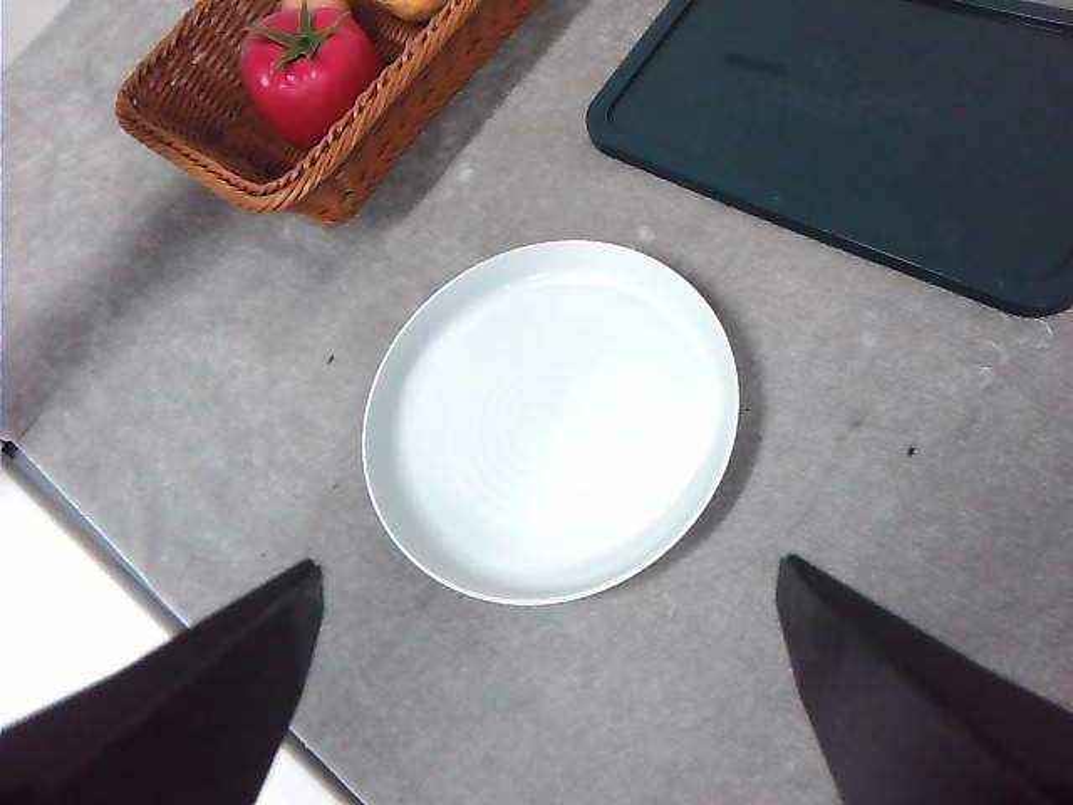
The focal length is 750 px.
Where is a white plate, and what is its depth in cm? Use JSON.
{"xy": [552, 421], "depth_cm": 37.1}
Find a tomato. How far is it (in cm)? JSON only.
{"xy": [305, 69], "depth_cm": 44.7}
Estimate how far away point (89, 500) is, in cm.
43.9
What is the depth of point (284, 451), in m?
0.415
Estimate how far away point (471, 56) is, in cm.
47.4
